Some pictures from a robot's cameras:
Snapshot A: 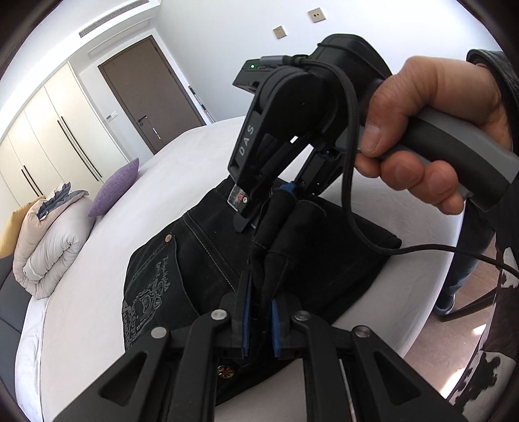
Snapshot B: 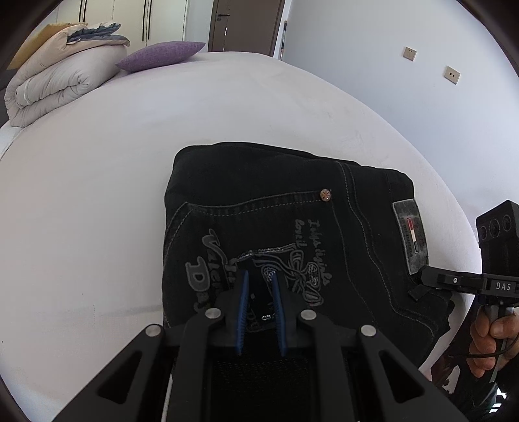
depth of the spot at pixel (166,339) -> roughly 6.5 centimeters
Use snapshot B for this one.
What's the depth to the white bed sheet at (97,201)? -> roughly 17.3 centimeters
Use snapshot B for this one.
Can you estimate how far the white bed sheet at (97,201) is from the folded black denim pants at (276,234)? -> roughly 20.5 centimeters
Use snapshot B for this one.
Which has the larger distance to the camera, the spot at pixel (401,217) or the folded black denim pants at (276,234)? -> the spot at pixel (401,217)
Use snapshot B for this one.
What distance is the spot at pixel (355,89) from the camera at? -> roughly 114.9 centimeters
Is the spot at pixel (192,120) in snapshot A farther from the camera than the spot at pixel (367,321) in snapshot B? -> yes
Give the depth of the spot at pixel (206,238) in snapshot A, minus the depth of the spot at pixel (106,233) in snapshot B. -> 5.5 centimeters
